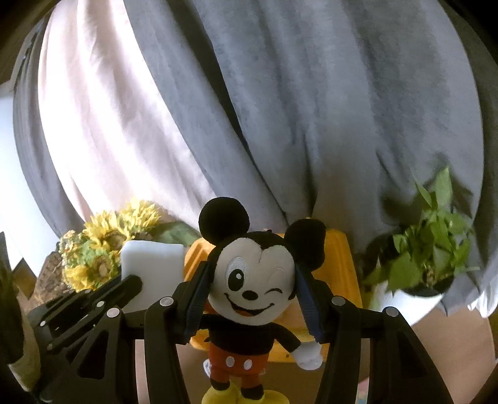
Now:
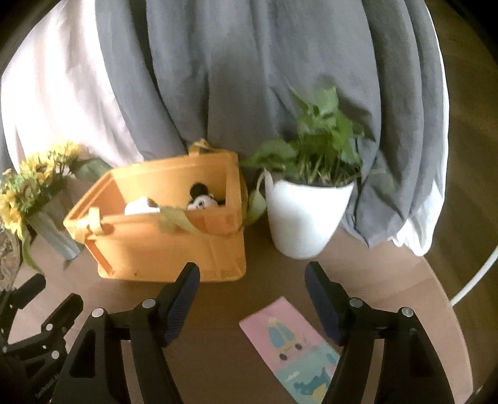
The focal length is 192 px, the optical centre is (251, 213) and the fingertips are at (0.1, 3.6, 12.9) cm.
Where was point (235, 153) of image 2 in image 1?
[343, 234]
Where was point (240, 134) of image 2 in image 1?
[349, 213]
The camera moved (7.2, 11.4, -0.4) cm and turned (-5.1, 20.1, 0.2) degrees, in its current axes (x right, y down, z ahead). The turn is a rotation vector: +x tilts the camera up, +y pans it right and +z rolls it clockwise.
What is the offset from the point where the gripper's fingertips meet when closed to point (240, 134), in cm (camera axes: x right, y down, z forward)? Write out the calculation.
Match in image 1: (349, 213)
Lens distortion: too large to triangulate
Estimated depth ≈ 31.4 cm
Right of the camera ≈ -1.9 cm
Down from the camera ≈ -13.6 cm
Offset = (right, down, depth) − fingertips = (-1.9, -13.6, 31.4) − (0.1, 3.6, 12.9) = (-2.0, -17.2, 18.5) cm
Between the fingers? no
